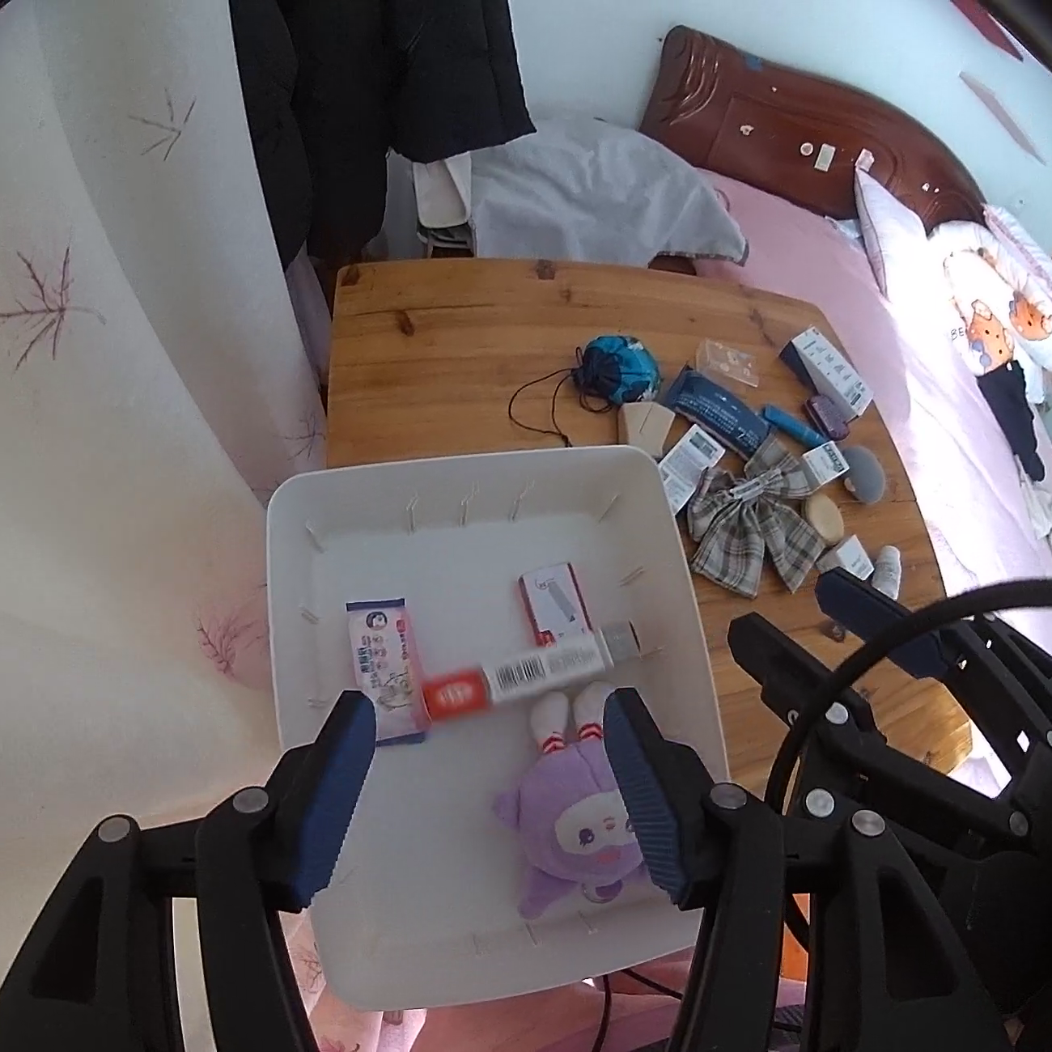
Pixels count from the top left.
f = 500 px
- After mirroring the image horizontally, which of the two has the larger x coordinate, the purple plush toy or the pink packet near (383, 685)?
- the pink packet
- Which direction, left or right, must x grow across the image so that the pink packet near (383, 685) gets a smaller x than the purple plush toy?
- right
